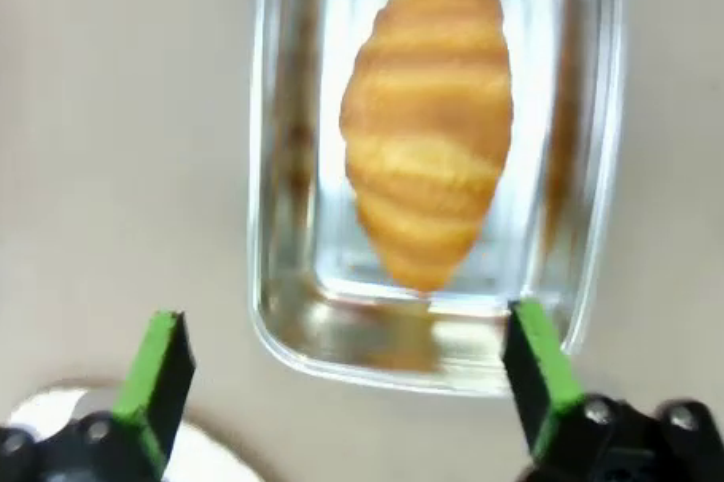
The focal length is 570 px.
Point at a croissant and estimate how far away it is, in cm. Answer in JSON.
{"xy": [428, 110], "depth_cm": 20.1}
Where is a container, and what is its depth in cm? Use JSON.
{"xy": [333, 317], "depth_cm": 25.0}
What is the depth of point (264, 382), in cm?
28.8
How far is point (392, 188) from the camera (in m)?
0.21
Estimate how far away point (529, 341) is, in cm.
11.5
